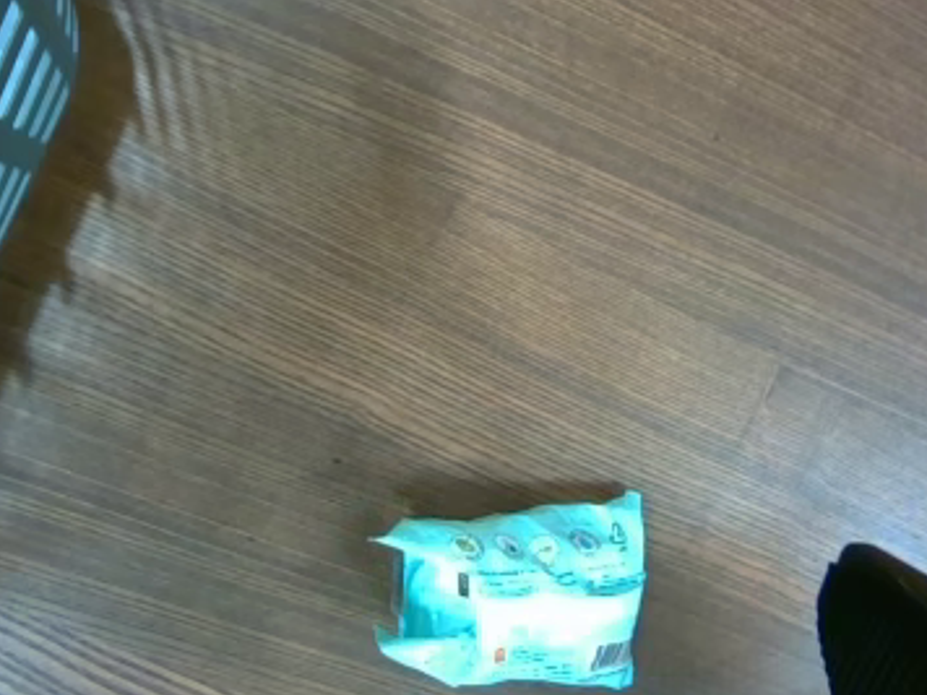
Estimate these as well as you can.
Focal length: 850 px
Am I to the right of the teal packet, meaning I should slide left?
nope
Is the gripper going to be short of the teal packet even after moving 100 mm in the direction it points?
yep
